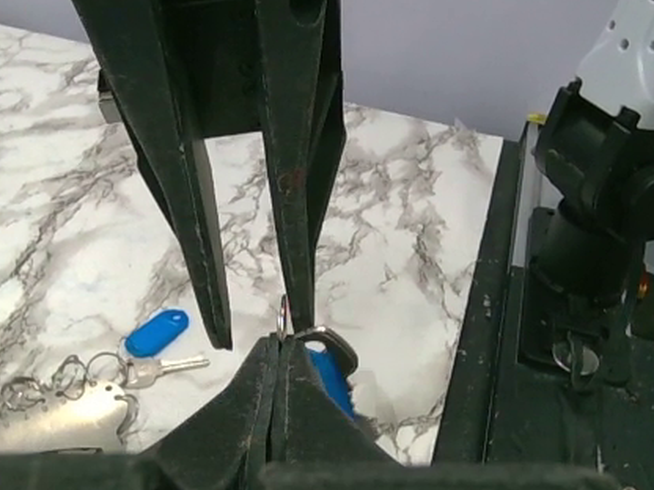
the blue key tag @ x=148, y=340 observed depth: 384 mm.
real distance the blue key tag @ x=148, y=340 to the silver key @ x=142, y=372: 25 mm.
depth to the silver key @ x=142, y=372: 368 mm.
